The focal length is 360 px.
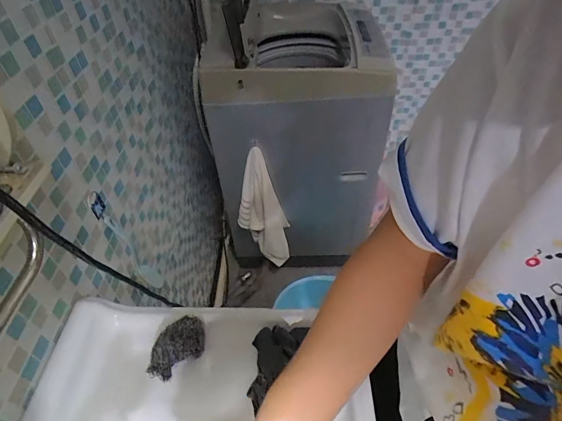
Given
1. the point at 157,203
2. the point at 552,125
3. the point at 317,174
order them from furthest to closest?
the point at 317,174
the point at 157,203
the point at 552,125

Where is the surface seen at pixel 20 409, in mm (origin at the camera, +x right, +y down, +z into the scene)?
(-343, 262, 460)

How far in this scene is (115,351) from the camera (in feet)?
1.831

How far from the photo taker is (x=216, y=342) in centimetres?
56.2

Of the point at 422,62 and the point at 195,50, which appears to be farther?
the point at 422,62

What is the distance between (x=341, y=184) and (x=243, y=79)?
1.786 ft

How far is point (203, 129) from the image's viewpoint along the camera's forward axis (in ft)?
4.618

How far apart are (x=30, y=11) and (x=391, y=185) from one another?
0.574 meters

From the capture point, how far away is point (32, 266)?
37.9 centimetres

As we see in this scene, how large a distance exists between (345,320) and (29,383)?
44.7 cm

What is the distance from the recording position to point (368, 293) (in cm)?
36.6

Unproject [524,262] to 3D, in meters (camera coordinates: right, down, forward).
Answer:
(0.158, 0.034, 0.242)

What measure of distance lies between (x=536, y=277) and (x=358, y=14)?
4.406ft

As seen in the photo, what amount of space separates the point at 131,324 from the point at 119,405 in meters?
0.119

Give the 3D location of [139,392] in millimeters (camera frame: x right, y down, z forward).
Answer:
(-215, 276, 539)

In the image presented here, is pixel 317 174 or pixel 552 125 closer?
pixel 552 125

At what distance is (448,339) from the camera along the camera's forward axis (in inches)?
13.12

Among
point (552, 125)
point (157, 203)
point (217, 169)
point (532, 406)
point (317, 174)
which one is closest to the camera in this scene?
point (552, 125)

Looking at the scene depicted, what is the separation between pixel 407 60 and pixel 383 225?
52.04 inches

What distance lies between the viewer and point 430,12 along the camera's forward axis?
1.362 meters

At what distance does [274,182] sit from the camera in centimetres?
122.1

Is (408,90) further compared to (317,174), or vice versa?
(408,90)

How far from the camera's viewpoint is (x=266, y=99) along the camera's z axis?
41.84 inches
